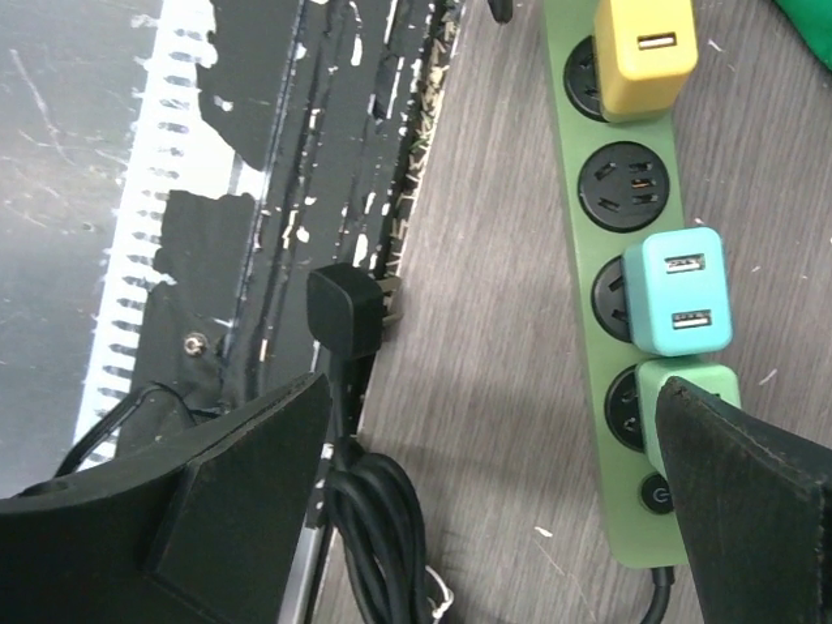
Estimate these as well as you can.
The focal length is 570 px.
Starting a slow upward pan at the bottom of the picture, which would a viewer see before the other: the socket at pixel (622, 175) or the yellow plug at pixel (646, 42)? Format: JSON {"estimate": "the socket"}
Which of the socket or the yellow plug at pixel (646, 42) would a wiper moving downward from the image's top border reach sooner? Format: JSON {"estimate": "the yellow plug"}
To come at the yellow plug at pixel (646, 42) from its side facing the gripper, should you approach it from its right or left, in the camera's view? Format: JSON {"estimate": "left"}
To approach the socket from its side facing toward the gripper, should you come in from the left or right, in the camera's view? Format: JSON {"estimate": "left"}
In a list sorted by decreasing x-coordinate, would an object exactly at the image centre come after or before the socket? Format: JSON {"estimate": "after"}
